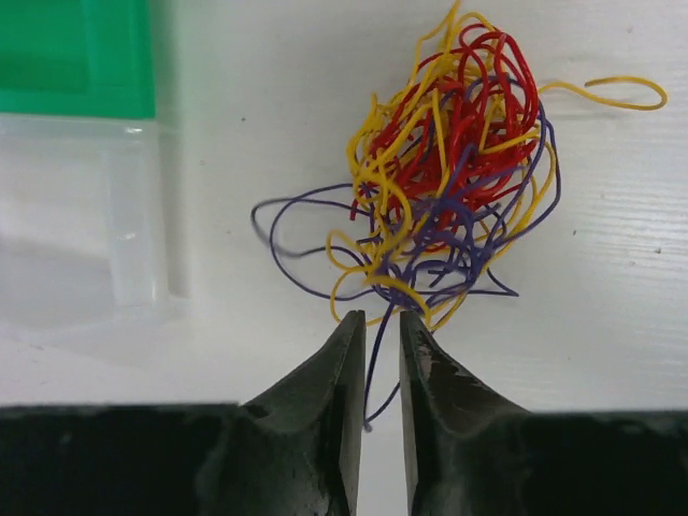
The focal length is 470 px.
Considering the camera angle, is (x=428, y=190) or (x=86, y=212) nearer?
(x=428, y=190)

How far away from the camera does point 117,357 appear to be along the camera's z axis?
1.185 ft

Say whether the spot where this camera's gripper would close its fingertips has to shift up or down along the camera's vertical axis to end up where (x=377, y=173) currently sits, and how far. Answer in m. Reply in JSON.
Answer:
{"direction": "up", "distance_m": 0.052}

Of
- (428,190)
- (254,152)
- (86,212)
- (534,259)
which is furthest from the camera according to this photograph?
(86,212)

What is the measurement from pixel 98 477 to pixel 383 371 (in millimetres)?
256

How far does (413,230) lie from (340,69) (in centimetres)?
11.0

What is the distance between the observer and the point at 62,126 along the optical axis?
9.37 inches

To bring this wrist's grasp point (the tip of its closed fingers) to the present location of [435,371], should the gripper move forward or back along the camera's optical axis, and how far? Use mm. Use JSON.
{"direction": "back", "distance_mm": 58}

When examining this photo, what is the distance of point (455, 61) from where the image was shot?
186 mm

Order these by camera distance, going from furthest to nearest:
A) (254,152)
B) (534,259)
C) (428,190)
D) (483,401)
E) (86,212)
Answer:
(86,212) → (254,152) → (534,259) → (428,190) → (483,401)

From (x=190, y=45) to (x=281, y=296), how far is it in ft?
0.50

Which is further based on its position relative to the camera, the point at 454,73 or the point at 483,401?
the point at 454,73

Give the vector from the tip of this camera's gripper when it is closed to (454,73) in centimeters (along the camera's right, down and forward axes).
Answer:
(3.3, -9.4, 3.7)

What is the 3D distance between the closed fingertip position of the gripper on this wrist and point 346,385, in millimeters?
62

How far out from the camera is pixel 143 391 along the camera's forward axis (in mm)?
361

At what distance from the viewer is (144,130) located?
257mm

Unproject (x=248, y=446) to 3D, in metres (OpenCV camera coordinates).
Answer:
(-0.008, 0.015, 0.038)

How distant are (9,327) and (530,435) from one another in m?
0.31

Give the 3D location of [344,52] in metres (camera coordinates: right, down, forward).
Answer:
(0.001, -0.104, 0.235)

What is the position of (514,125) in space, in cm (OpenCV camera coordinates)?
(6.7, -5.2, 17.8)

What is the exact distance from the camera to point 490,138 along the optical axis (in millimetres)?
180

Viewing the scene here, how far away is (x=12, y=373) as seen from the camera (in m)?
0.41

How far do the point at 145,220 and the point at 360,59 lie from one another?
0.492ft

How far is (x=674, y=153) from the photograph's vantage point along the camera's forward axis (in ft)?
0.63

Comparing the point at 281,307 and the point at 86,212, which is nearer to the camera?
the point at 281,307

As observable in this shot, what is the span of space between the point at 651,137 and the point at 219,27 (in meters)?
0.22

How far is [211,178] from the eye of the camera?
28.6 cm
